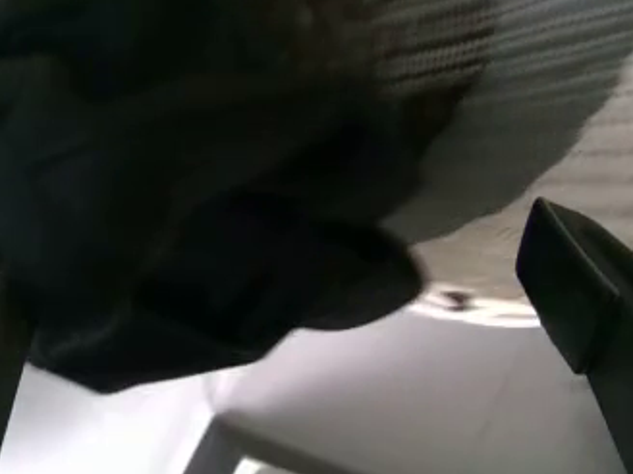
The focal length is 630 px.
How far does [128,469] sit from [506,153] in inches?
19.75

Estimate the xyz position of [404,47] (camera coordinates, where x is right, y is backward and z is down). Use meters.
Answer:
(0.088, -0.649, -0.195)

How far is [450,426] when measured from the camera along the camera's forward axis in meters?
0.886

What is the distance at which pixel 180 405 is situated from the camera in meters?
0.683

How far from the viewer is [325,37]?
0.662 m

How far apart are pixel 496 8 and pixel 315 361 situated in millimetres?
432

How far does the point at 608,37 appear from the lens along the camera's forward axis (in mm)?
508

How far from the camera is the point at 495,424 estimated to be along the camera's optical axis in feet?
3.041

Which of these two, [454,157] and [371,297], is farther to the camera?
[454,157]

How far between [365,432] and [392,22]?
0.501 metres

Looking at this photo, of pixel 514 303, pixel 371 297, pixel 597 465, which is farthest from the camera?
pixel 597 465

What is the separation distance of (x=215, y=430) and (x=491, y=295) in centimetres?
52.0

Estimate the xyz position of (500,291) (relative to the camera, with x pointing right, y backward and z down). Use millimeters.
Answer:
(74, -263, 22)

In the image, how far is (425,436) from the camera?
2.845 feet

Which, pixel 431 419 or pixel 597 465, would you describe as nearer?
pixel 431 419

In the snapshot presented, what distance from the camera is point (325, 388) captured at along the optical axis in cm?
77.3

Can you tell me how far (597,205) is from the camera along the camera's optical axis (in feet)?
1.190

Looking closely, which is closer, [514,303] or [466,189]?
[514,303]

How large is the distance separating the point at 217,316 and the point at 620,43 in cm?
42.9

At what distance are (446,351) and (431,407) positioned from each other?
80mm

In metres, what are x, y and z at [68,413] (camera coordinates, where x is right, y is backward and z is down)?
(-0.257, -0.623, 0.183)

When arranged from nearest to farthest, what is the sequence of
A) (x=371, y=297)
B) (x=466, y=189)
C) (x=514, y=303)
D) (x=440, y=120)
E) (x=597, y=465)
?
1. (x=371, y=297)
2. (x=514, y=303)
3. (x=466, y=189)
4. (x=440, y=120)
5. (x=597, y=465)

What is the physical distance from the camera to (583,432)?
102.3 centimetres
